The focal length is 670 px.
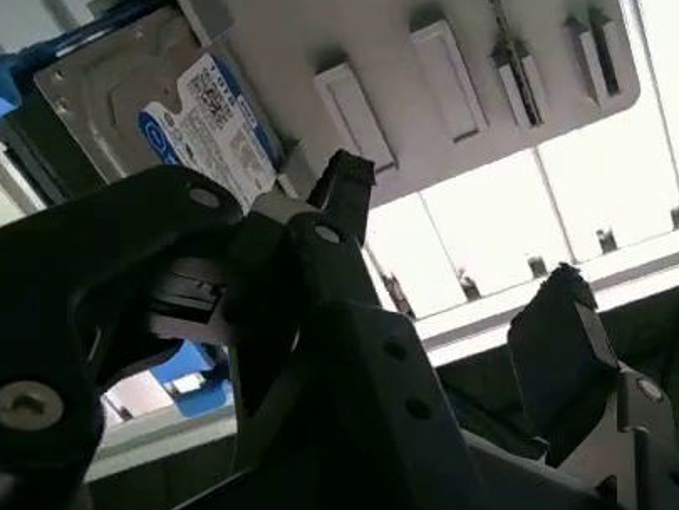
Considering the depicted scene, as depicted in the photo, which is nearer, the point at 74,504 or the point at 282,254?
the point at 74,504

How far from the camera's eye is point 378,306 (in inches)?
4.01

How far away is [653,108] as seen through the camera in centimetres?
31.5

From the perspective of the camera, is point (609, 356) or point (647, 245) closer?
point (609, 356)

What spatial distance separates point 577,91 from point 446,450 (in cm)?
27.1

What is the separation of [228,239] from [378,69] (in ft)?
0.73

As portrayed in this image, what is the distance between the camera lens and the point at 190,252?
10.0 cm

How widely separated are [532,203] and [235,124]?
15.9 centimetres

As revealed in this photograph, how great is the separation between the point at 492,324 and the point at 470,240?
0.191 feet

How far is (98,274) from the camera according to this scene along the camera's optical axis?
0.274 feet

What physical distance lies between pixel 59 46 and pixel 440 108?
16.7 centimetres

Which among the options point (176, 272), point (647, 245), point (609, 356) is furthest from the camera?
point (647, 245)

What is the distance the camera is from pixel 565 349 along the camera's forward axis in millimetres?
129

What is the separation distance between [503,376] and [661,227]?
1.12 m

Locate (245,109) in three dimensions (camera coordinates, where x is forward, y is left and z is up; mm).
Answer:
(302, 41, 64)

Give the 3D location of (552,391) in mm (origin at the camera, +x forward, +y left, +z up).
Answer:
(126, -42, -27)

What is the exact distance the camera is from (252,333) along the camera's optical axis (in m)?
0.11

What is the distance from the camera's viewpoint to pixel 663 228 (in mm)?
344

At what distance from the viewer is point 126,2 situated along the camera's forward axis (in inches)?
10.52

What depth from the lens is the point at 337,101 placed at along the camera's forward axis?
0.31 metres

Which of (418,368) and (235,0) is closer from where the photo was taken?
(418,368)

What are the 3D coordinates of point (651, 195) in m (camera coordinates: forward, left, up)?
(0.336, -0.164, 0.032)

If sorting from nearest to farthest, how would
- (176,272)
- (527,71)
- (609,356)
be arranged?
(176,272)
(609,356)
(527,71)
